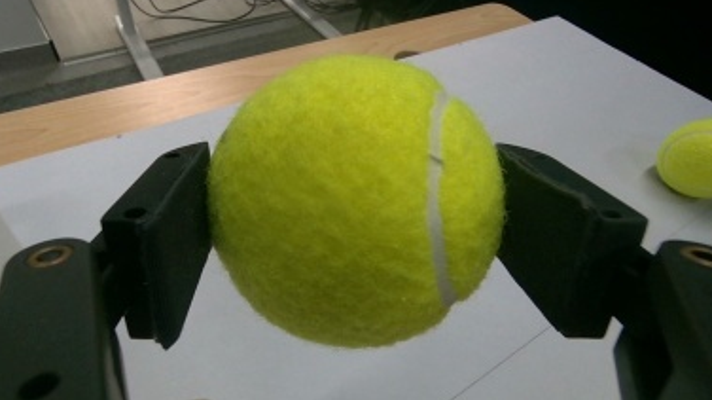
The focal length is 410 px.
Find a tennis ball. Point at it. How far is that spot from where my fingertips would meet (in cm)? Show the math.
Where the fingertips would meet: pixel (341, 188), depth: about 10.8 cm
Tennis ball: pixel (690, 163), depth: about 33.3 cm
Ahead = object depth - fingertip depth = 33.3 - 10.8 = 22.5 cm
Right of the fingertips: about 29.5 cm
Down from the fingertips: about -3.0 cm
Total distance = sqrt(ahead^2 + right^2 + down^2) = sqrt(22.5^2 + 29.5^2 + (-3.0)^2) = 37.2 cm
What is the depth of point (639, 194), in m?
0.359
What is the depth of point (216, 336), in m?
0.242
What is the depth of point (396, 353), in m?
0.245
